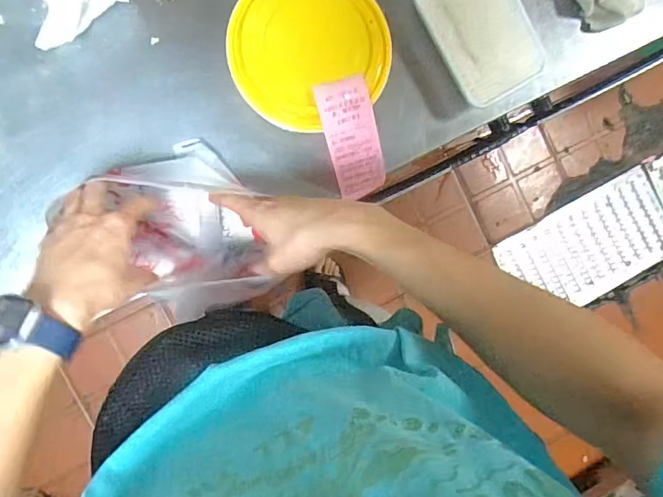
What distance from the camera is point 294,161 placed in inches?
22.76

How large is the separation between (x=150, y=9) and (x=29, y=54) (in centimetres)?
13.9

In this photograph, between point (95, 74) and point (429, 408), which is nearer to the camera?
point (429, 408)

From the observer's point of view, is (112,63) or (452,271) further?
(112,63)

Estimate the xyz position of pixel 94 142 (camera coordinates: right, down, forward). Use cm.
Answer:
(-26.7, -11.9, 55.6)

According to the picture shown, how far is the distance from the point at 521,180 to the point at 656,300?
546mm

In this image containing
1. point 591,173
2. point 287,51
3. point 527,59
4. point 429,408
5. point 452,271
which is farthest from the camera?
point 591,173

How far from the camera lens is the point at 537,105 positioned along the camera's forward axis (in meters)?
0.752

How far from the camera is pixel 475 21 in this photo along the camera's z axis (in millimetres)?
574

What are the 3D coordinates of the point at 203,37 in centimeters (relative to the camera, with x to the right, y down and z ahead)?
(-14.5, -24.0, 56.2)

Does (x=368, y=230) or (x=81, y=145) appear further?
(x=81, y=145)

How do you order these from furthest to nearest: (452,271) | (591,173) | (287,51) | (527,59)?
(591,173) → (527,59) → (287,51) → (452,271)

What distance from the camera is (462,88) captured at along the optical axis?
57.7cm

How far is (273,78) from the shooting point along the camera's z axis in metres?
0.513

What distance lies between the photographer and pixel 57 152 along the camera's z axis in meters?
0.547

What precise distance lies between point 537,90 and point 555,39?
6.7cm

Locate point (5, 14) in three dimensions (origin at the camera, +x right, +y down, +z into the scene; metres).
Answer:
(-0.351, -0.252, 0.530)

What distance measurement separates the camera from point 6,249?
1.762 ft

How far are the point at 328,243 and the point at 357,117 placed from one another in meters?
0.181

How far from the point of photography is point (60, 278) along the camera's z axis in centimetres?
36.6

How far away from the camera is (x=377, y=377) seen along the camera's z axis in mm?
331

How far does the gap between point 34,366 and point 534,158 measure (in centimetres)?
137.5

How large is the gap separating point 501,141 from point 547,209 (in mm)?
814
